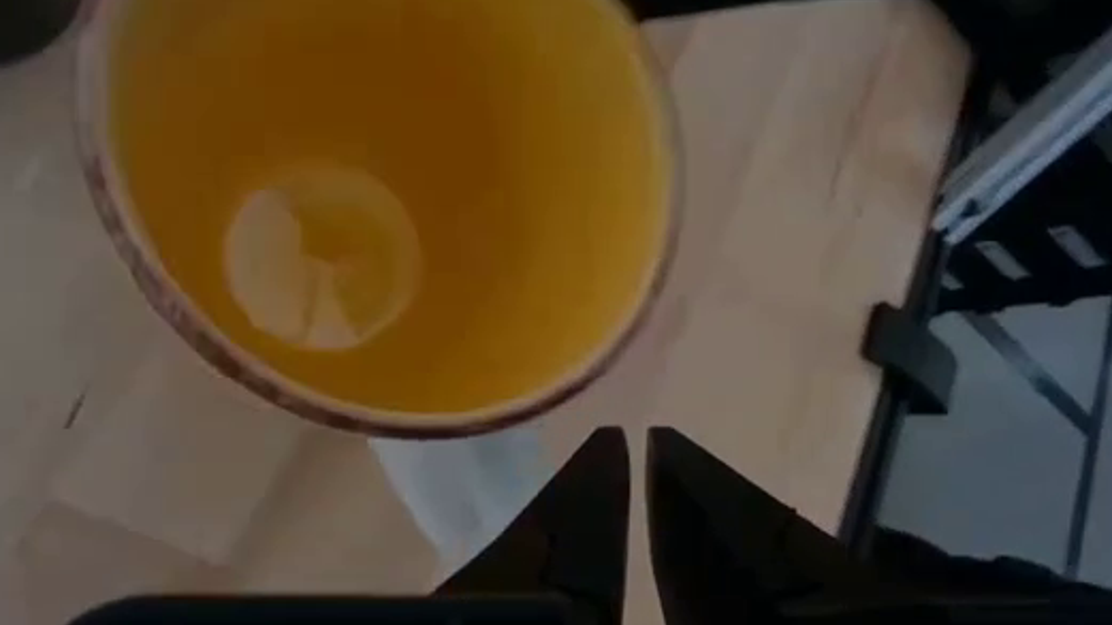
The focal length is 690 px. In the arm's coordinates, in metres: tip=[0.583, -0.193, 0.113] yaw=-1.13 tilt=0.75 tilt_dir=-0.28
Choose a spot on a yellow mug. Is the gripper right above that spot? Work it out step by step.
Yellow mug: at (374, 120)
Spot straight below the gripper: (424, 468)
Offset right in the picture: about -0.032 m
Offset up in the picture: about 0.074 m
Picture right, in the arm's axes = (cos(yaw), sin(yaw)) = (cos(-1.13), sin(-1.13)) = (0.427, -0.904)
Picture up, in the arm's axes = (-sin(yaw), cos(yaw)) = (0.904, 0.427)
Move = offset right * picture right + offset up * picture up = -0.032 * (0.427, -0.904) + 0.074 * (0.904, 0.427) = (0.053, 0.061) m
New position = tip + move = (0.583, -0.193) + (0.053, 0.061) = (0.636, -0.132) m
Length of the move = sqrt(0.053^2 + 0.061^2) = 0.081 m
Lined up (within 0.02 m)? 0.081 >= 0.02, so no
